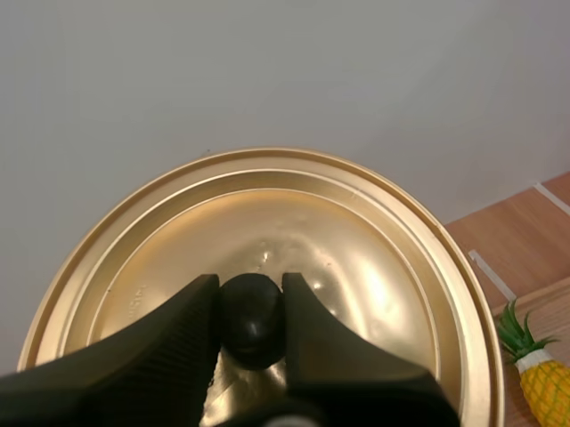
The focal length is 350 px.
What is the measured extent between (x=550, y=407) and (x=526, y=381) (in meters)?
0.03

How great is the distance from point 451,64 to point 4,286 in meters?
0.50

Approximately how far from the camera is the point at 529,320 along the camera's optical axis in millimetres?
420

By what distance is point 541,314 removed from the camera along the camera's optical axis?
422mm

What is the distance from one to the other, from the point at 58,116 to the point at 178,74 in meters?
0.09

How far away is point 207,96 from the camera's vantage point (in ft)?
0.90

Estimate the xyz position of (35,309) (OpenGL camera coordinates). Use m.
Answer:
(-0.286, -0.108, -0.382)

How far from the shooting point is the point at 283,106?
305mm

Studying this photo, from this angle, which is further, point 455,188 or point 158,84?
point 455,188

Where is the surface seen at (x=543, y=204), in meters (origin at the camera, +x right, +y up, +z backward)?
(0.390, 0.012, -0.530)

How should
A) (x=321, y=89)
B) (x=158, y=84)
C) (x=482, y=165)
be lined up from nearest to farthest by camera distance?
(x=158, y=84)
(x=321, y=89)
(x=482, y=165)

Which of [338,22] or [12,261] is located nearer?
[338,22]

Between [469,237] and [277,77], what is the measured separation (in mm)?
399

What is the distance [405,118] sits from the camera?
1.200ft

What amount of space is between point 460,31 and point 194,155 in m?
0.27

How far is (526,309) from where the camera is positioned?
0.43 metres

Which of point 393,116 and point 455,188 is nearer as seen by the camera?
point 393,116

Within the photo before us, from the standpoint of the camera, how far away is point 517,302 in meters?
0.42

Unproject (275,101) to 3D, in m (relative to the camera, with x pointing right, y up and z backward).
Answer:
(-0.014, 0.096, -0.299)

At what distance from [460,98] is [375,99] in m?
0.11

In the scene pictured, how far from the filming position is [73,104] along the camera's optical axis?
245 mm

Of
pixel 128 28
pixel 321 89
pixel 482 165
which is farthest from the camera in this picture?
pixel 482 165

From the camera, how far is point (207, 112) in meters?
0.28
